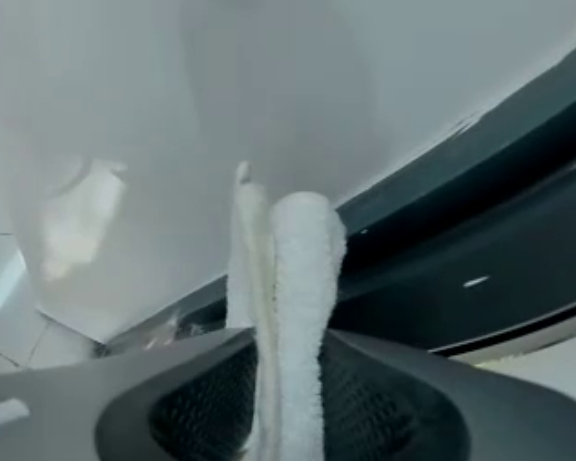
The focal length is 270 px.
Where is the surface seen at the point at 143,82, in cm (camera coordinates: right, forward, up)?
(-8.9, 14.1, 8.7)

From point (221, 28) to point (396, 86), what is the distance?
0.302 feet

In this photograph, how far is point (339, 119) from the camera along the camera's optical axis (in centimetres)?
13.9

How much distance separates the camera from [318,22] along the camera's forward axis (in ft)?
0.340

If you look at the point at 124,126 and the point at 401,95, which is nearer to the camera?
the point at 401,95

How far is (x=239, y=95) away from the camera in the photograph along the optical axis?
140 mm

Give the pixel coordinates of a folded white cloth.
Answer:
[279, 323]

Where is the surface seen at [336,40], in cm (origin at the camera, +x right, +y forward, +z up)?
(2.2, 10.8, 8.7)

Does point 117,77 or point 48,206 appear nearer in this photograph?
point 117,77

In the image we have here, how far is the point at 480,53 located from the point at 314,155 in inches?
4.09

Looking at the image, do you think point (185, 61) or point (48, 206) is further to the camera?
point (48, 206)

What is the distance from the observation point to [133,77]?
13.9 cm

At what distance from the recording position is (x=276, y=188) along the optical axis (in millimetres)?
184

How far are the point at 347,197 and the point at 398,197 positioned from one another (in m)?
0.044

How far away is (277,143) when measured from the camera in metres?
0.158

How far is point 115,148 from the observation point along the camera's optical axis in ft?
0.601

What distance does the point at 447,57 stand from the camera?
0.331 ft

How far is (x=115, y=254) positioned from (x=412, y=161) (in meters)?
0.329
